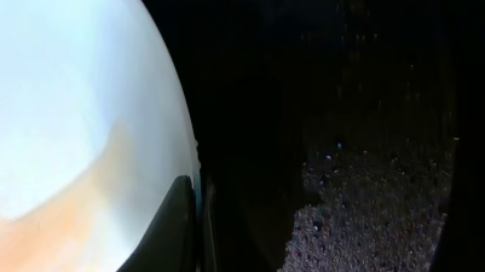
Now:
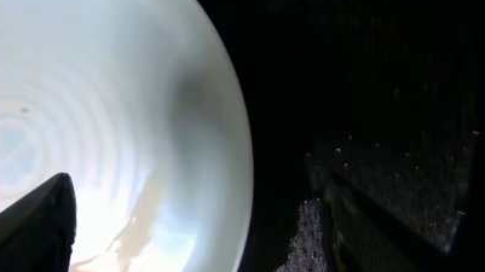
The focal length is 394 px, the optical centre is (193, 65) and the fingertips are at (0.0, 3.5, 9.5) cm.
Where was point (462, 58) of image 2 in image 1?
[441, 70]
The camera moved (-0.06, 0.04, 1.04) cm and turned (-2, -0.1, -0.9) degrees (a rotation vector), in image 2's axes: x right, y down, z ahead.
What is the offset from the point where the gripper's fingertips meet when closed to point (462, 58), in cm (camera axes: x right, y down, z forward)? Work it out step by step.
Match in image 1: (441, 70)
Lens distortion: small
Corrected for the turn = (441, 70) rotated by (2, 0.1, 0.9) degrees = (442, 60)
Shift in x = 442 - 462 = -20 px
Pixels from centre = 442 - 193 = 249 px
Depth = (focal length × move right - pixels from centre × move ahead) / shift = (394 × (-0.06) - 249 × 1.04) / (-20) = (-23.64 - 258.96) / (-20) = -282.6 / (-20) = 14.1 cm
Right of the camera = (x - centre x) × depth / focal length = (462 - 193) × 14.1 / 394 = 9.6 cm
Down from the camera = (y - centre y) × depth / focal length = (58 - 65) × 14.1 / 394 = -0.3 cm
Offset = (right, down, depth) - fingertips = (9.6, -0.3, 14.1) - (0.0, 3.5, 9.5) = (9.6, -3.8, 4.6) cm
Is that point where the fingertips would close? no
